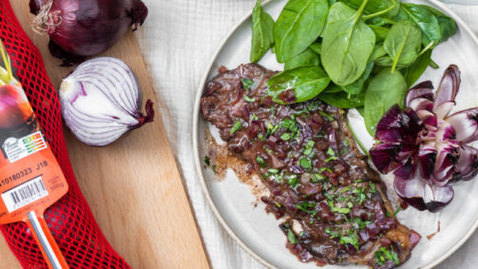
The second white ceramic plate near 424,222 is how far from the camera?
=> 787 mm
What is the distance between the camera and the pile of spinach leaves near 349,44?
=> 749 mm
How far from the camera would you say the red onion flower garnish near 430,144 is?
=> 757 mm
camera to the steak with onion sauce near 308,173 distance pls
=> 769 mm
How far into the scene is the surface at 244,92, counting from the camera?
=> 782 mm
